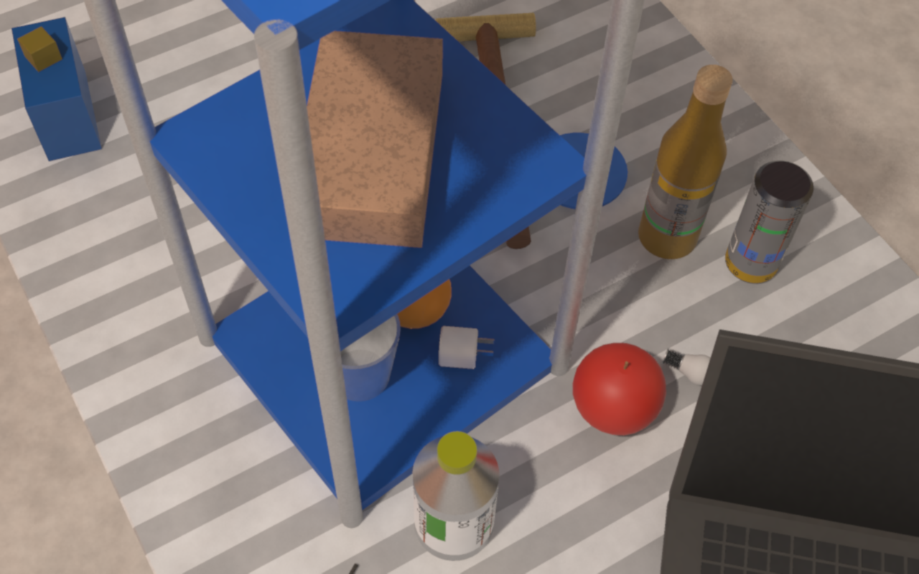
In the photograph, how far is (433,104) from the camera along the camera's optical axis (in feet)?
2.690

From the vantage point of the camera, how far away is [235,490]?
1.025 metres

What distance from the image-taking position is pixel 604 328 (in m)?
1.120

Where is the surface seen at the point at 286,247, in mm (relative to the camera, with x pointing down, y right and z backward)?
(-27, -118, -801)

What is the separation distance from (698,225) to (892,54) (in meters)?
1.690

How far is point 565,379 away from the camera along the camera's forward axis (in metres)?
1.090

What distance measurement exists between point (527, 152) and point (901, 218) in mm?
1716

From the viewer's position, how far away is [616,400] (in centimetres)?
100.4

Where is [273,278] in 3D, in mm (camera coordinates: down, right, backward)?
(-6, -125, -787)

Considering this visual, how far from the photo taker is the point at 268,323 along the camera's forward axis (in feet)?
3.599

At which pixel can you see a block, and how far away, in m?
[39,49], 1.149 m

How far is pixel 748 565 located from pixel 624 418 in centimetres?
15.9

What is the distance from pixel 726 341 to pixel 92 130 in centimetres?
68.5

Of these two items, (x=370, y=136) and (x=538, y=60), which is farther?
(x=538, y=60)

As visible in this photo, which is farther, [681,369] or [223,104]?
[681,369]

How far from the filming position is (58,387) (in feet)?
6.923

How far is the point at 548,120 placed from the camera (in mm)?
1256

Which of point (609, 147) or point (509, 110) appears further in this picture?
point (509, 110)
